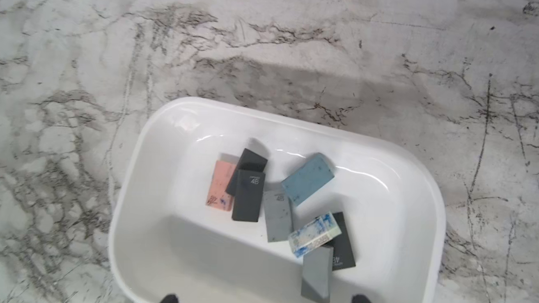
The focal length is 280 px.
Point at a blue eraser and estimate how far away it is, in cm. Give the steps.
Position in the image: (310, 178)
Endpoints: (287, 195), (327, 164)
Size in the image = sqrt((327 - 287)^2 + (195 - 164)^2) = 51 px
Actual size: about 4.5 cm
Depth = focal length * actual size / size in the image = 280 * 4.5 / 51 = 24.7 cm
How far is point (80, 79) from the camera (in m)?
0.359
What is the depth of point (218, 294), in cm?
26.8
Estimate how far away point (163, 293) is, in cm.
23.4
